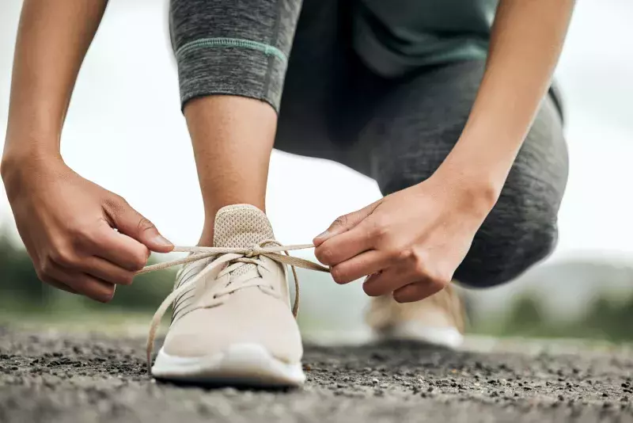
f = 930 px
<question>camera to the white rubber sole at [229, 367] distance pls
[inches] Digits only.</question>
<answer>24.0</answer>
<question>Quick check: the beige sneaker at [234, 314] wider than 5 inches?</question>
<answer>no</answer>
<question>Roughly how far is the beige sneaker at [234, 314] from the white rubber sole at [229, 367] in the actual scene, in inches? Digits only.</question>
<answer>2.2</answer>
